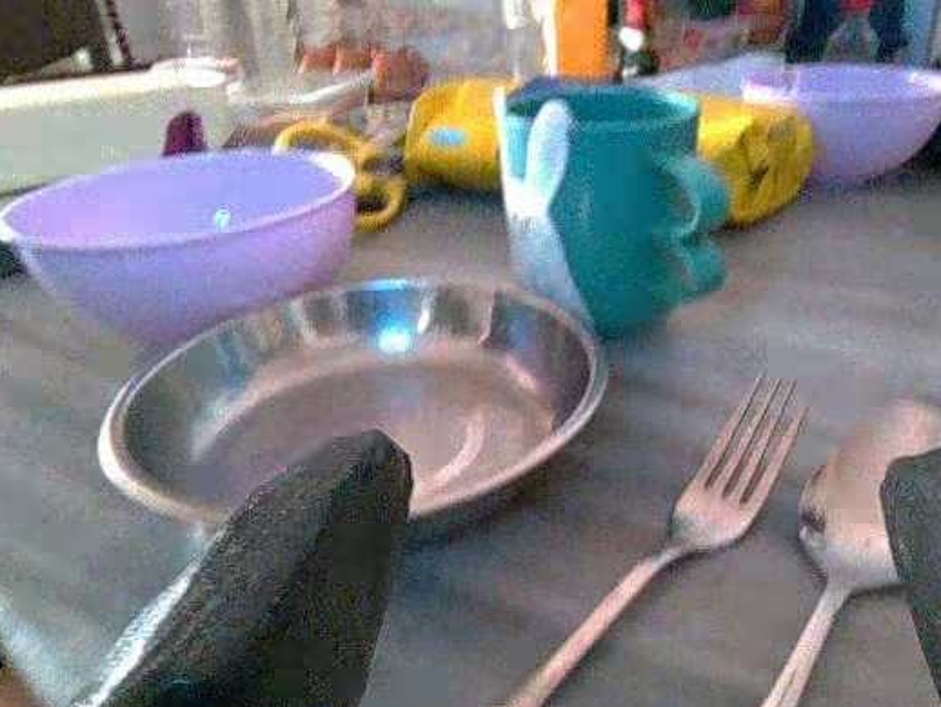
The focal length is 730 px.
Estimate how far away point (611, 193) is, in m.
0.275
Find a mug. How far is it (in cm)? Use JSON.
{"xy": [611, 199], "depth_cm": 27.6}
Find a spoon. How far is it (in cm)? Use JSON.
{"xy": [845, 537], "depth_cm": 20.4}
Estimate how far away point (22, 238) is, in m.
0.270
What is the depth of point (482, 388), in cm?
27.7
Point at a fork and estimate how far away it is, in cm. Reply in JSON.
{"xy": [716, 509], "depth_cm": 22.6}
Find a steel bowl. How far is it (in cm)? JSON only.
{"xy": [482, 380], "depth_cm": 28.0}
